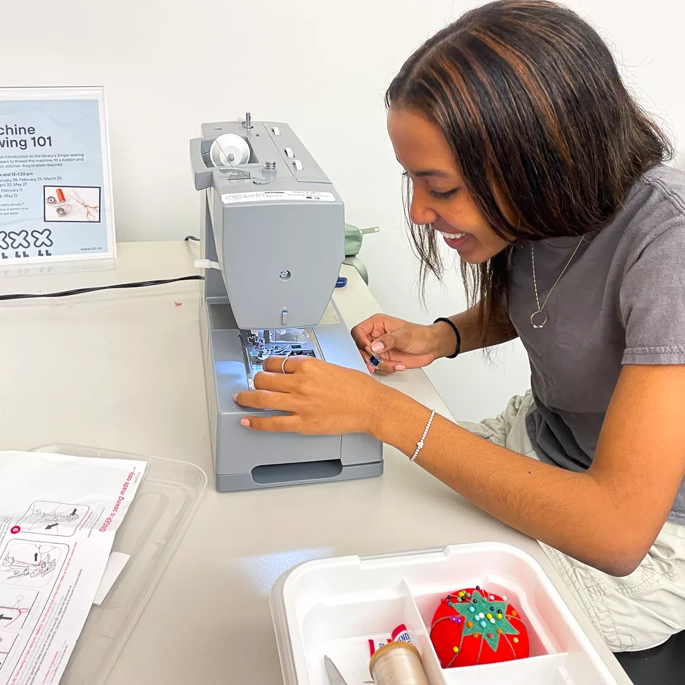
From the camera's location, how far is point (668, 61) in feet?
5.43

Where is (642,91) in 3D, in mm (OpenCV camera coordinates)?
(770, -645, 1702)

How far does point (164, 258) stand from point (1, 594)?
909mm

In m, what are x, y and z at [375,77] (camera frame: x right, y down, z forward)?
(0.07, -0.61, 1.52)

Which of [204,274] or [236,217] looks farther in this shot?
[204,274]

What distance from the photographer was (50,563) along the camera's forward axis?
0.71 metres

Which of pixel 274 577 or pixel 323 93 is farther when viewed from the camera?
pixel 323 93

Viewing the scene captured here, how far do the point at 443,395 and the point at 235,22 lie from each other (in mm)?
1157

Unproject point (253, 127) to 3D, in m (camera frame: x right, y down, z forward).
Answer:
(-0.14, -0.34, 1.05)

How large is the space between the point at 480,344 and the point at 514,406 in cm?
17

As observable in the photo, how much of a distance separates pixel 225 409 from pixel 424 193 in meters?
0.38

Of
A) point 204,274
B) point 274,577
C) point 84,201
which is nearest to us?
point 274,577

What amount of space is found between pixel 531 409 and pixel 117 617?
83 centimetres

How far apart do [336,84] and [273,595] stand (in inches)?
47.8

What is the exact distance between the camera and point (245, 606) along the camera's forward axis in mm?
683

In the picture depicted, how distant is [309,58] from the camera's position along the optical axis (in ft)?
4.81

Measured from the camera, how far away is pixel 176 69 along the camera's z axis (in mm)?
1413

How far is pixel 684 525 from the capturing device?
945mm

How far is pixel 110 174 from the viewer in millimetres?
1375

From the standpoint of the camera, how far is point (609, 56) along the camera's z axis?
2.65 ft

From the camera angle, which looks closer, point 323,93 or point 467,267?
point 467,267

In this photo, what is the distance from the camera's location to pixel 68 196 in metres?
1.36

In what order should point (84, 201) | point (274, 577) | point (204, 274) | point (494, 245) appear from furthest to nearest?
1. point (84, 201)
2. point (204, 274)
3. point (494, 245)
4. point (274, 577)
